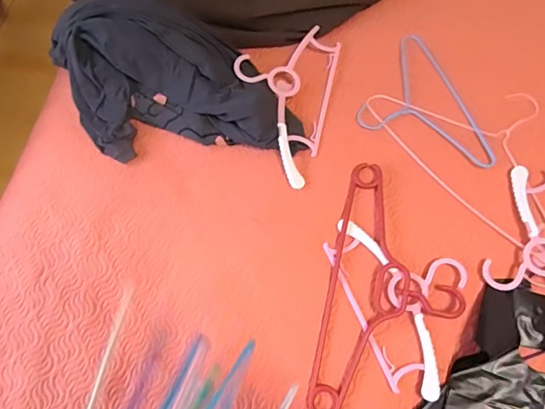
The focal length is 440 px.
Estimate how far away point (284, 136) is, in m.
0.734
